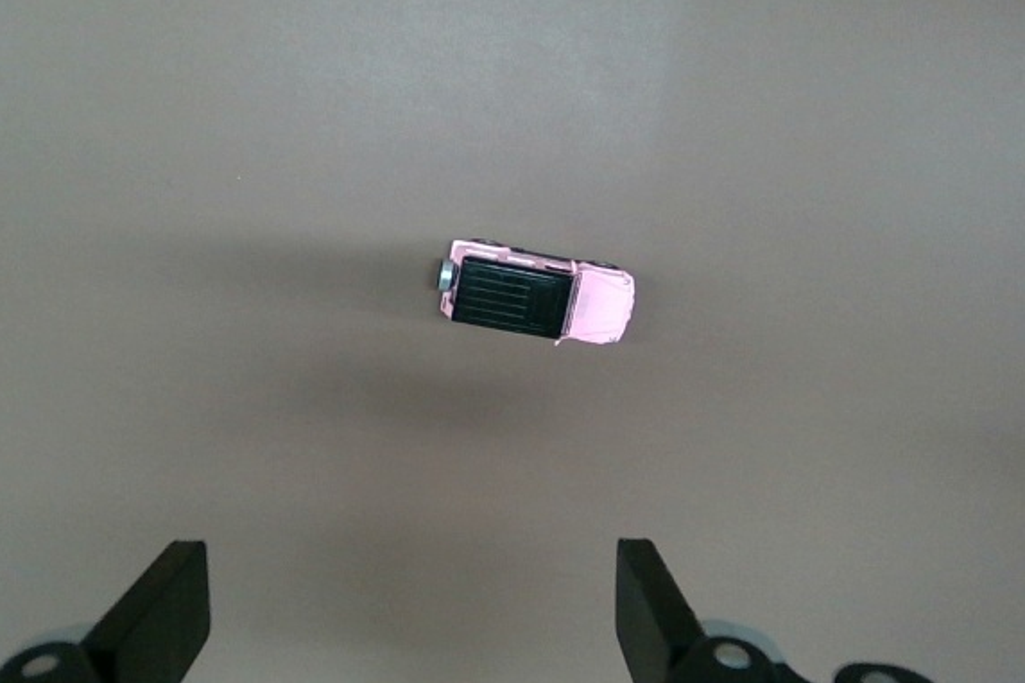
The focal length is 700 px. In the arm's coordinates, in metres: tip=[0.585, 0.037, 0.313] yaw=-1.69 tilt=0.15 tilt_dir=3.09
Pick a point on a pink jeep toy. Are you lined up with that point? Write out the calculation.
Pink jeep toy: pixel (533, 294)
Going straight down, the gripper lands at: (435, 283)
Offset right in the image ≈ 0.060 m
Offset up in the image ≈ -0.005 m
Image right, in the arm's axes = (cos(yaw), sin(yaw)) = (cos(-1.69), sin(-1.69)) = (-0.119, -0.993)
Image up, in the arm's axes = (-sin(yaw), cos(yaw)) = (0.993, -0.119)
Move = offset right · image right + offset up · image up = 0.060 · (-0.119, -0.993) + (-0.005) · (0.993, -0.119) = (-0.012, -0.059) m
New position = tip + move = (0.585, 0.037) + (-0.012, -0.059) = (0.573, -0.022) m
Length of the move = √((-0.012)² + (-0.059)²) = 0.060 m
Lined up (within 0.02 m)? 0.060 ≥ 0.02, so no
